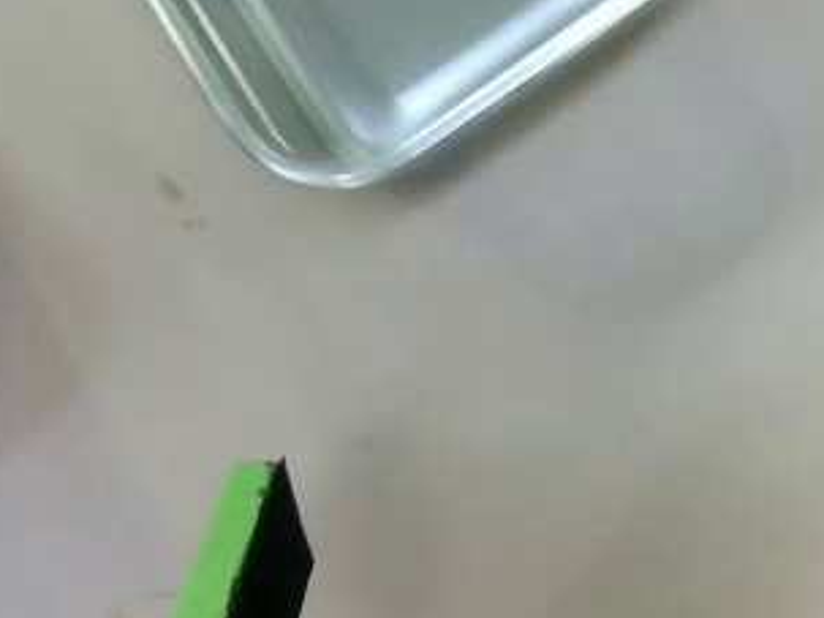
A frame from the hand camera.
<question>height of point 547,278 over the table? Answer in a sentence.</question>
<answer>Its height is 0.0 cm.</answer>
